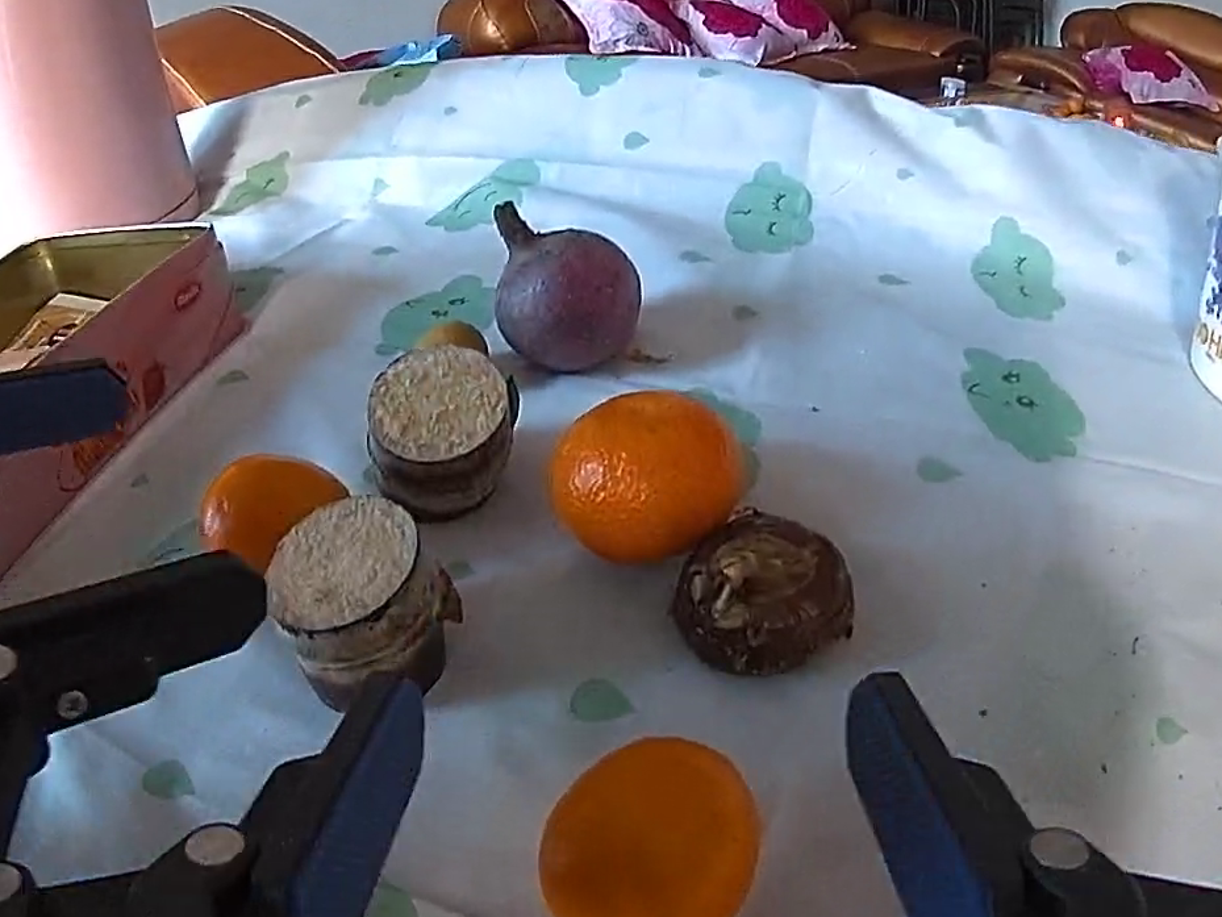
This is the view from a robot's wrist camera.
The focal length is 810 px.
Prompt: Nudge the pink kettle a little leftward in the picture: are the purple fruit at 566,290 and the pink kettle then further apart or closer together?
Response: further apart

Prompt: Horizontally speaking, is the purple fruit at 566,290 between the pink kettle and the left edge of the image?
Response: no

